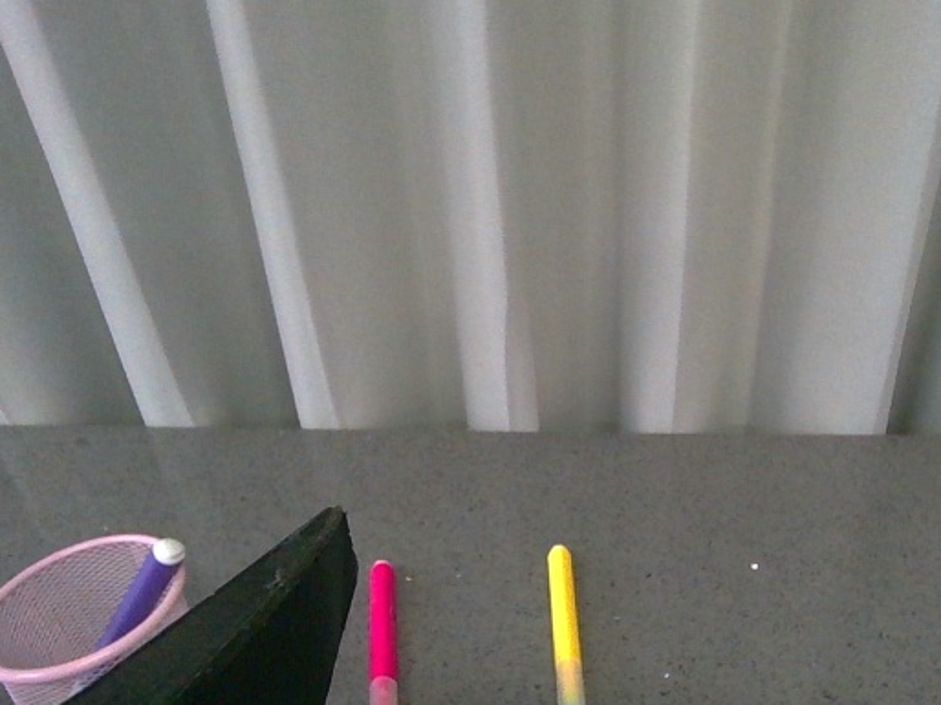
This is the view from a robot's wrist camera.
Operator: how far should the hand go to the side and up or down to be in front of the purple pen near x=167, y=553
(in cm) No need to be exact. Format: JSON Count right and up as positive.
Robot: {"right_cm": -22, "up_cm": -20}
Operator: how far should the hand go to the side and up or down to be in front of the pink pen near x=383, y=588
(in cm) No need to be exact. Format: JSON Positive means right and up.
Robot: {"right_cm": -14, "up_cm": -29}
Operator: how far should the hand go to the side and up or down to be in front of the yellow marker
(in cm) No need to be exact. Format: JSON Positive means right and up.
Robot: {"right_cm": -2, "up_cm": -29}
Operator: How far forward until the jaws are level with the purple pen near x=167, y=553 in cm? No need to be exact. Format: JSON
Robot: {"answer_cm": 20}
